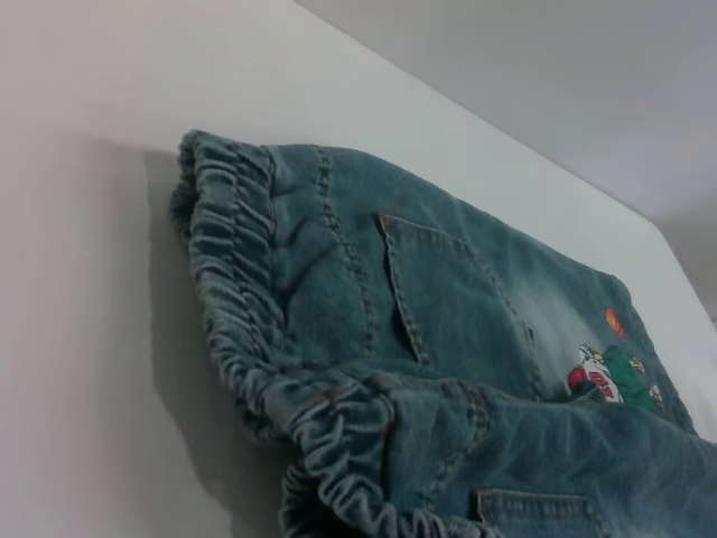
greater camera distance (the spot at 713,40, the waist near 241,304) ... spot at 713,40
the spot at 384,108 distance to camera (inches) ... 19
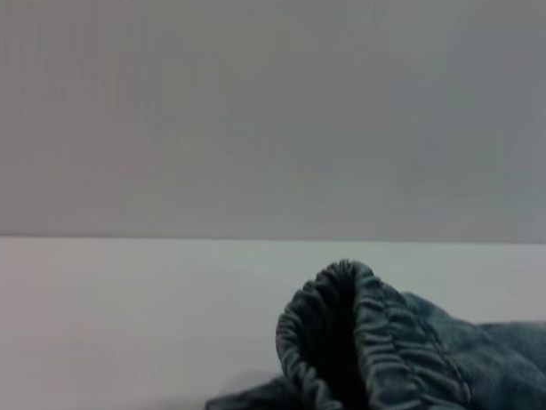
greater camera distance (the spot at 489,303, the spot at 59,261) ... spot at 489,303
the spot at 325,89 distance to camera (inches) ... 16
